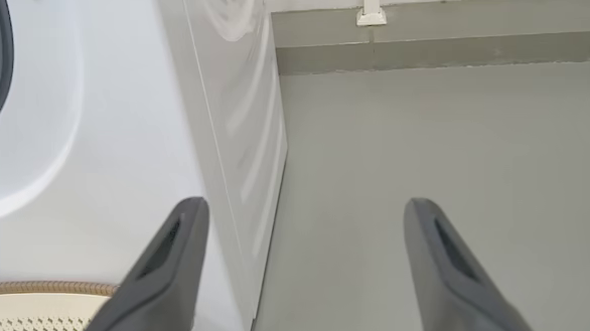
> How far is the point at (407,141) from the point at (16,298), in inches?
approx. 24.3 inches
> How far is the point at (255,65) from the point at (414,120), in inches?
approx. 15.9 inches
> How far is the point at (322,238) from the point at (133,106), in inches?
approx. 15.5 inches
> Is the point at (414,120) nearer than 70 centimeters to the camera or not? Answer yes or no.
no
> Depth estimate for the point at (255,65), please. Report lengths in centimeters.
approx. 60.7 centimeters
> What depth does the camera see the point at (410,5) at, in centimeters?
approx. 118.5 centimeters
